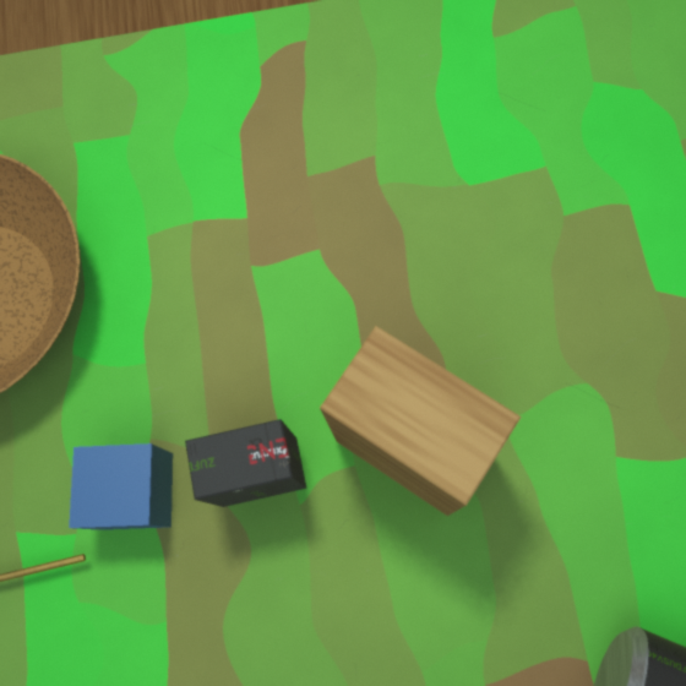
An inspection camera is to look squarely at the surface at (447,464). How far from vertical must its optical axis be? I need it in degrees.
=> About 0 deg
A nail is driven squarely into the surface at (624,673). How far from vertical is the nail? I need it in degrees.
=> About 89 deg
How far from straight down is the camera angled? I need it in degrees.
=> About 16 deg
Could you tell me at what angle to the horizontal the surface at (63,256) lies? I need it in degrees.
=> About 50 deg
